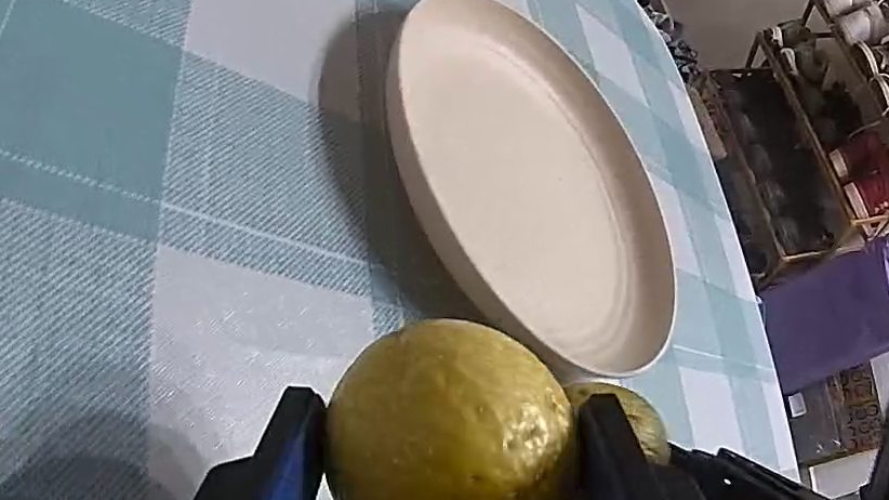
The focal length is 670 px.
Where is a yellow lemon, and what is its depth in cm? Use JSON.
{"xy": [448, 452], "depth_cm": 10.0}
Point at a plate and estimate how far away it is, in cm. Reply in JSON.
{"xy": [532, 183], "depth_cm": 31.5}
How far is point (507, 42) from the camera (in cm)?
33.2
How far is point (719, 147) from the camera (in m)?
1.746
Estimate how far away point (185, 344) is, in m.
0.160
